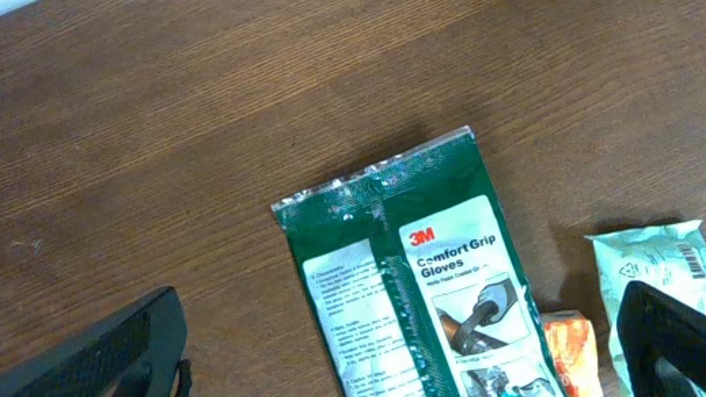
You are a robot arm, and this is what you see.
Projected onto the approach axis, the distance from the fingertips to the pack at 417,287 comes to 0.137 m.
The TCP must translate sideways to align with the pack at 417,287, by 0.008 m right.
